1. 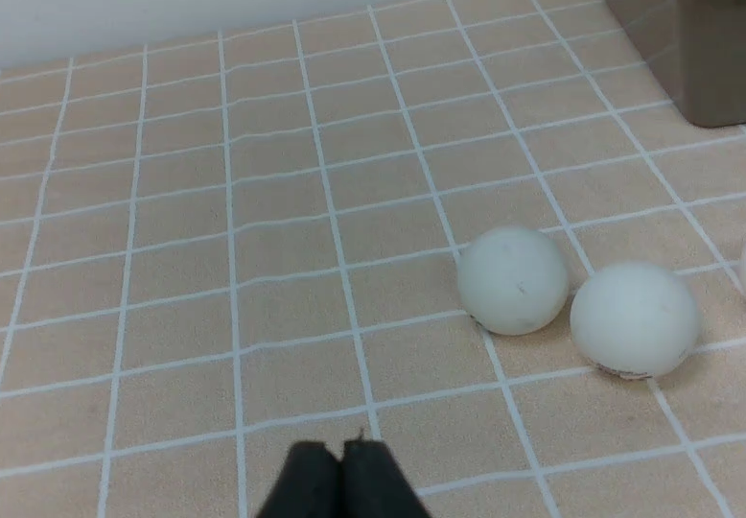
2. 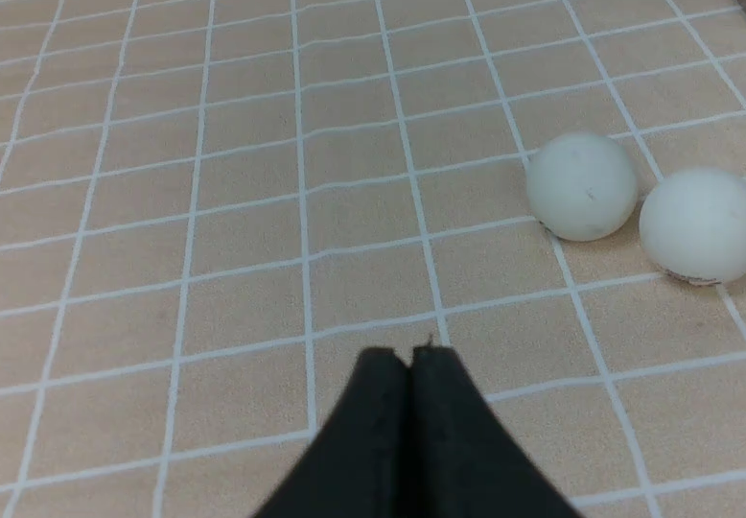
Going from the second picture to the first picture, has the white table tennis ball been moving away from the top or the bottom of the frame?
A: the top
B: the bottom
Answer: A
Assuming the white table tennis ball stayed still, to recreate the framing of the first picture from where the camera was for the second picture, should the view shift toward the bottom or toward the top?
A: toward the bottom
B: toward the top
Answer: B
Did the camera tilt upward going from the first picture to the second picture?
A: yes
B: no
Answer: B
